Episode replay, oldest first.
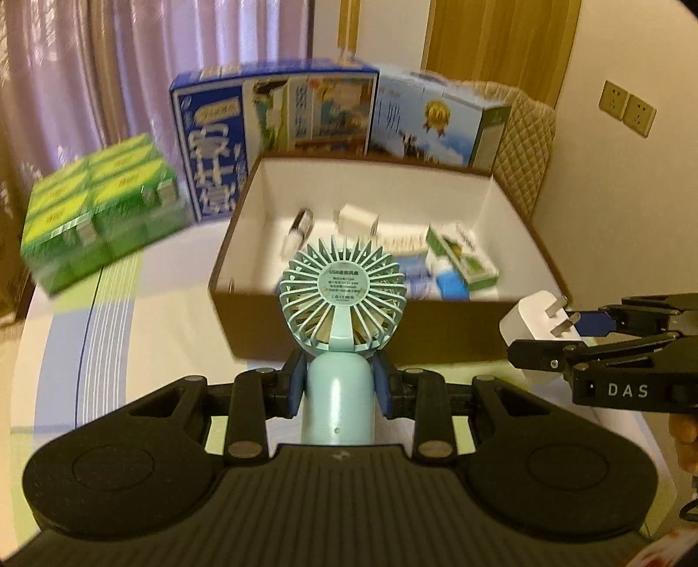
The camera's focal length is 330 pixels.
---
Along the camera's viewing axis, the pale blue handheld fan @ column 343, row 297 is 14.8 cm out.
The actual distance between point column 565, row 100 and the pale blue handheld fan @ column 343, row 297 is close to 99.4 cm.
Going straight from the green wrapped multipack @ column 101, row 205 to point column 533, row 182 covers 99.5 cm.
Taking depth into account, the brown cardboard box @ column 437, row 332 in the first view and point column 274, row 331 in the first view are 14.7 cm apart.
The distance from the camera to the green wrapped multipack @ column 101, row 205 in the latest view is 34.5 cm.
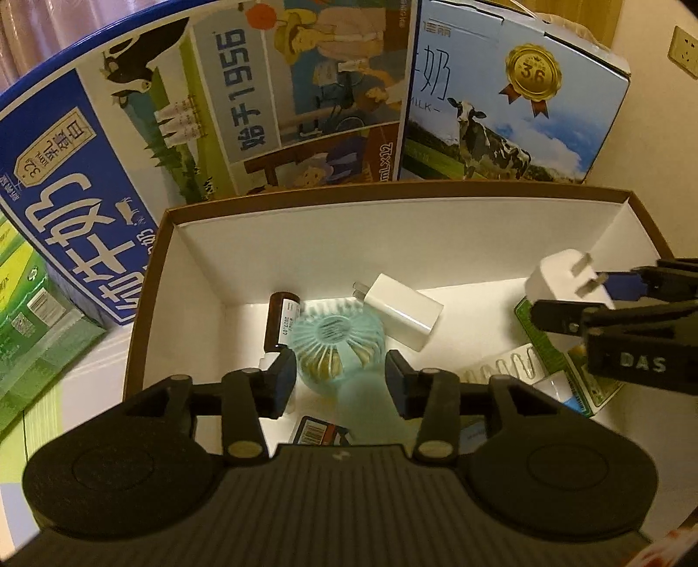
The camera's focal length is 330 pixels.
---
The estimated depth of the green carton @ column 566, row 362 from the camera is 19.6 cm.
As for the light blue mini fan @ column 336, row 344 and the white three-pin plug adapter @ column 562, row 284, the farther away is the light blue mini fan.
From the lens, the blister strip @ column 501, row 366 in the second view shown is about 18.5 cm away.
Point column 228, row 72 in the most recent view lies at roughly 13.4 cm from the camera.
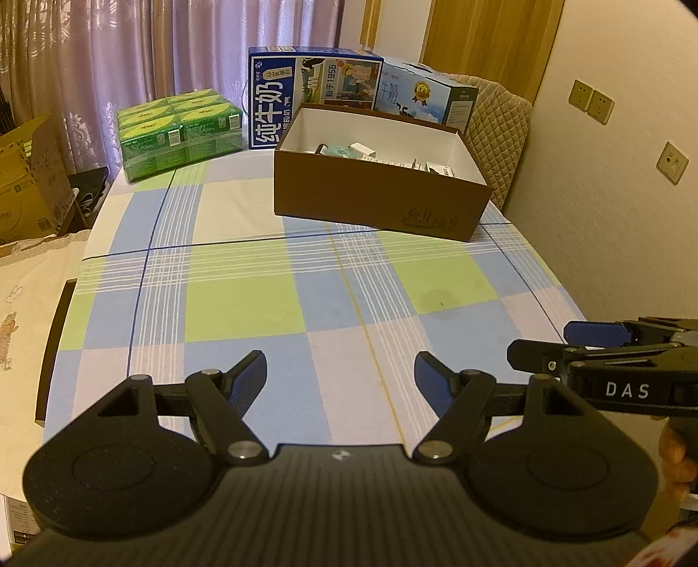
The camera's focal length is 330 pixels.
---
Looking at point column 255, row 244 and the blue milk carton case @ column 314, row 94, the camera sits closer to point column 255, row 244.
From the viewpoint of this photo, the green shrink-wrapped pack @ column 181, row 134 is 54.2 cm away.
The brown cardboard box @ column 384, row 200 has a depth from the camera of 49.3 cm.
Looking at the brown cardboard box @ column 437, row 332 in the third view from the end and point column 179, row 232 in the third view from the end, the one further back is point column 179, row 232 in the third view from the end.
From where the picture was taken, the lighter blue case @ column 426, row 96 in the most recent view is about 63.0 cm away.
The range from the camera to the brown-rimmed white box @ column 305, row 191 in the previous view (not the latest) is 17.2 cm.
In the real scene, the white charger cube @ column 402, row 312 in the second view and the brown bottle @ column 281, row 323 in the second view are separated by 8.4 cm, point to point.
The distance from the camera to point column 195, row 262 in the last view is 43.5 cm.
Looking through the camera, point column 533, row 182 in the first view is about 78.8 cm away.
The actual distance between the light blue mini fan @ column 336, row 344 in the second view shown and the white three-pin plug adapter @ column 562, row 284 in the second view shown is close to 14.8 cm.
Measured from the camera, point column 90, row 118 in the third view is 112.7 cm away.
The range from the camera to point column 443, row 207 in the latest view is 49.1 cm.
